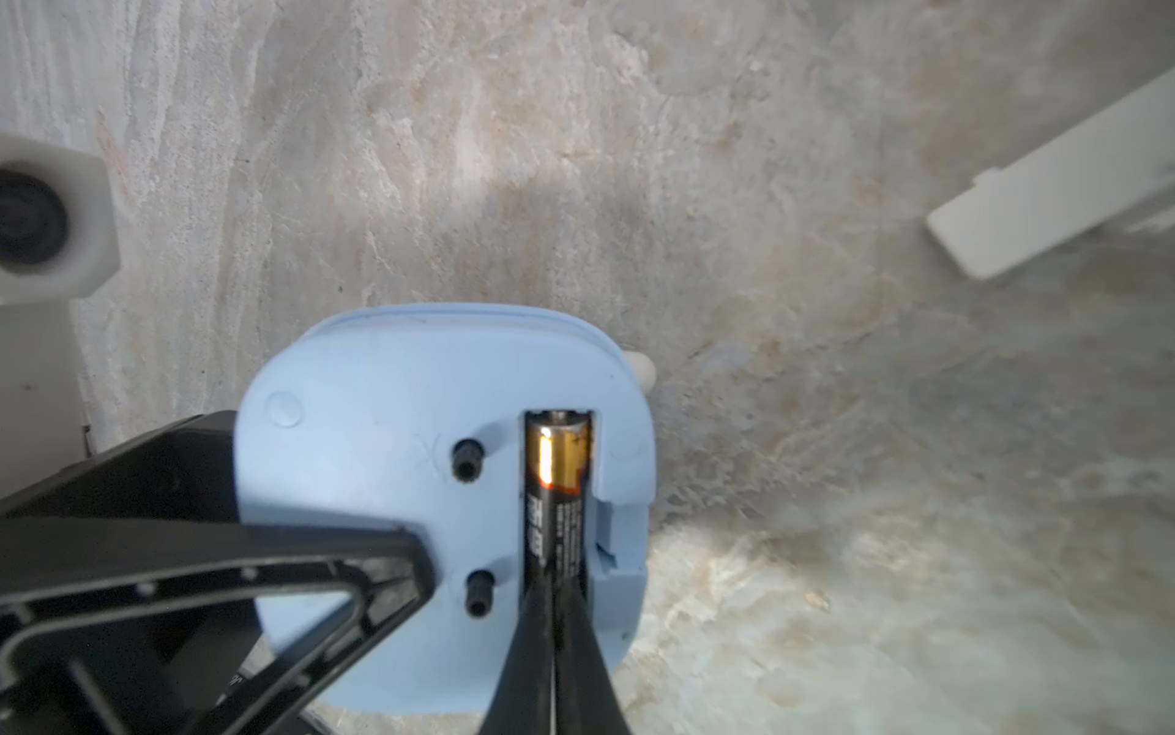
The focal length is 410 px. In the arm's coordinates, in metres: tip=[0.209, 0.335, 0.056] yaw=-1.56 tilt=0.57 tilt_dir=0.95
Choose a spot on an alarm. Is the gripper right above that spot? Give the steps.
Alarm: pixel (395, 483)
Going straight down, the gripper lands at: (624, 519)
Gap right in the picture ≈ -0.028 m
Gap up in the picture ≈ 0.029 m
Picture right, in the arm's axes = (cos(yaw), sin(yaw)) = (cos(-1.56), sin(-1.56)) = (0.011, -1.000)
Picture up, in the arm's axes = (-sin(yaw), cos(yaw)) = (1.000, 0.011)
Move = gap right × picture right + gap up × picture up = -0.028 × (0.011, -1.000) + 0.029 × (1.000, 0.011) = (0.029, 0.028) m
Target = tip + move = (0.209, 0.335) + (0.029, 0.028) = (0.238, 0.363) m
Length of the move = √(0.029² + 0.028²) = 0.040 m
Lined up (within 0.02 m)? 0.040 ≥ 0.02, so no
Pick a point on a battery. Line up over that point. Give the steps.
Battery: pixel (555, 502)
Going straight down, the gripper lands at: (624, 519)
Gap right in the picture ≈ 0.000 m
Gap up in the picture ≈ 0.025 m
Picture right, in the arm's axes = (cos(yaw), sin(yaw)) = (cos(-1.56), sin(-1.56)) = (0.011, -1.000)
Picture up, in the arm's axes = (-sin(yaw), cos(yaw)) = (1.000, 0.011)
Move = gap right × picture right + gap up × picture up = 0.000 × (0.011, -1.000) + 0.025 × (1.000, 0.011) = (0.025, 0.000) m
Target = tip + move = (0.209, 0.335) + (0.025, 0.000) = (0.234, 0.335) m
Length of the move = √(0.025² + 0.000²) = 0.025 m
Lined up to begin with (within 0.02 m)? 0.025 ≥ 0.02, so no
